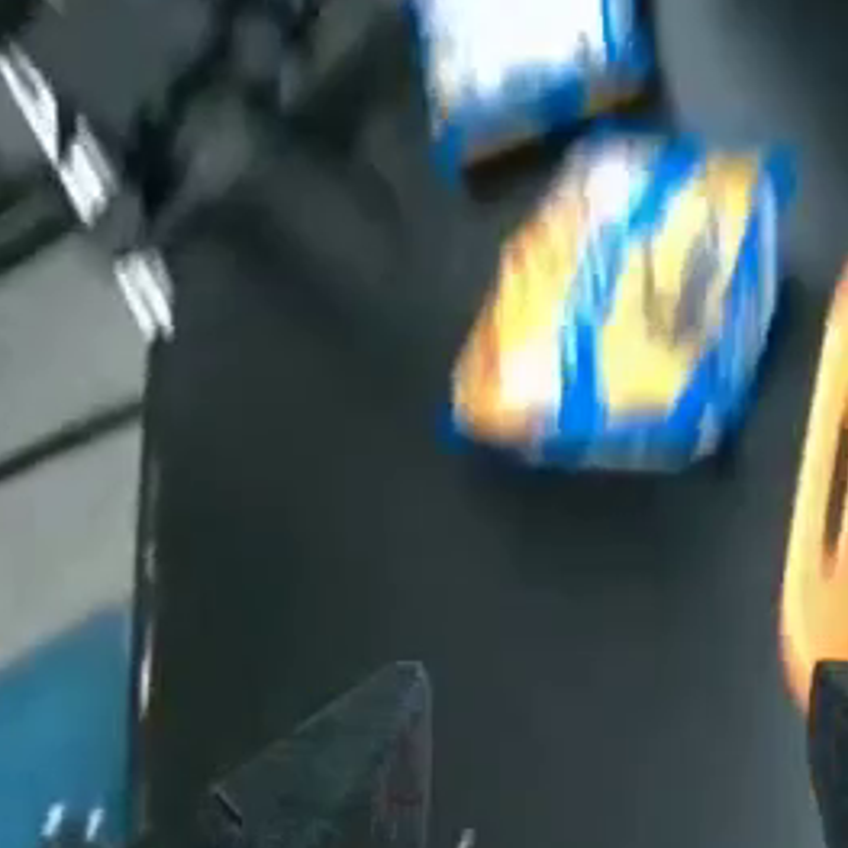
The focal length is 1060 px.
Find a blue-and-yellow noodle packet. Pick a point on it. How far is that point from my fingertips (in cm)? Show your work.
Where the fingertips would meet: pixel (645, 720), depth ≈ 10.9 cm
Blue-and-yellow noodle packet: pixel (604, 369), depth ≈ 36.8 cm
Forward = object depth - fingertip depth = 36.8 - 10.9 = 25.9 cm
Right of the fingertips ≈ 1.1 cm
Down from the fingertips ≈ -7.8 cm
Distance = √(forward² + right² + down²) = √(25.9² + 1.1² + (-7.8)²) = 27.1 cm
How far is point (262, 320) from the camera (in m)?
0.534
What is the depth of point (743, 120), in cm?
43.0
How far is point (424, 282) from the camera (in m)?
0.487
